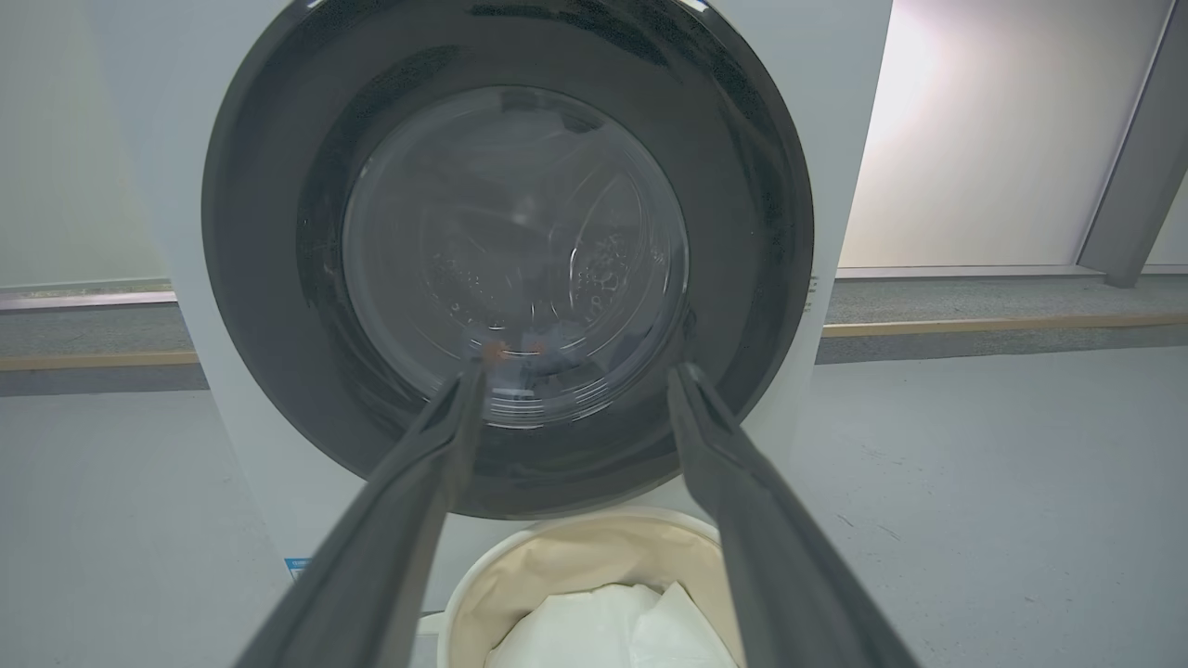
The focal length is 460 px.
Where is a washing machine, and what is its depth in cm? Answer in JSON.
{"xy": [522, 184], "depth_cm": 39.0}
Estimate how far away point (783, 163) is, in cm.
34.5
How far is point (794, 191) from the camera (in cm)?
35.2
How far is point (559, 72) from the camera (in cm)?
33.1
